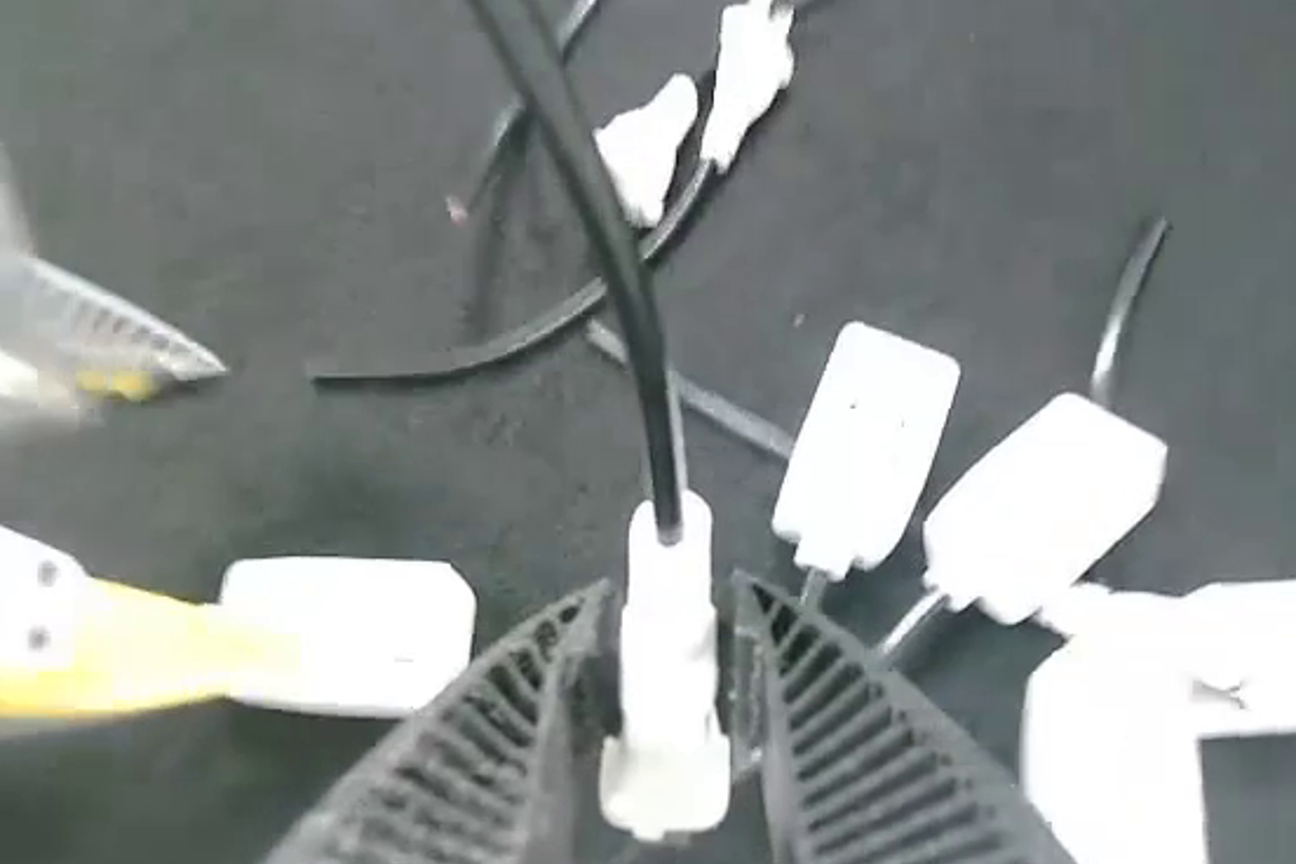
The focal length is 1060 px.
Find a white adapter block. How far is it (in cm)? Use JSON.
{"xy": [879, 412], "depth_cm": 25.2}
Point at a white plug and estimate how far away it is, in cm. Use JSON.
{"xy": [754, 71], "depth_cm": 29.4}
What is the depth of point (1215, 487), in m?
0.272
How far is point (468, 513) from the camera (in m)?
0.254
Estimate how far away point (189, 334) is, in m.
0.265
